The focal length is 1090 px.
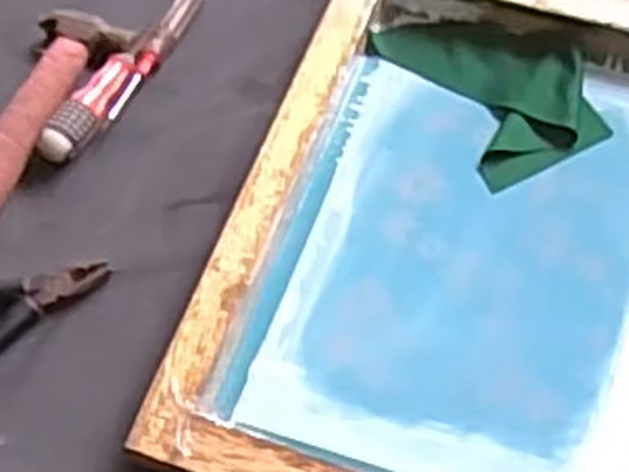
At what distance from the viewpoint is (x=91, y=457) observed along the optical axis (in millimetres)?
725

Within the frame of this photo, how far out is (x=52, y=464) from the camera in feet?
2.373

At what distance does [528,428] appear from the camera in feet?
2.376

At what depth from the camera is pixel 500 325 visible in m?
0.761

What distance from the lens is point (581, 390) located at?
0.735 meters

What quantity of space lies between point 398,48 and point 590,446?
349 mm

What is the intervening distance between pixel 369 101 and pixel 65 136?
0.237 m

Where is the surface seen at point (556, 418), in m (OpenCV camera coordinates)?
(0.162, 0.121, 0.727)

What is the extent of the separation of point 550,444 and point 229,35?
0.417 m

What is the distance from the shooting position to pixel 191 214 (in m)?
0.804

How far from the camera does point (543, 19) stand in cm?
86.2

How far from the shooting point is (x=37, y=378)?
2.449 feet

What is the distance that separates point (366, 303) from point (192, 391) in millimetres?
141

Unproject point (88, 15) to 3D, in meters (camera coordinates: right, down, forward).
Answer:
(-0.183, -0.178, 0.877)

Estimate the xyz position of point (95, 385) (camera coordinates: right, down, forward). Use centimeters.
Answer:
(-14.9, 10.1, 74.2)

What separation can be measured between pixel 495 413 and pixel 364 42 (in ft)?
1.042

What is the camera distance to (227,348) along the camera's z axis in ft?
2.450
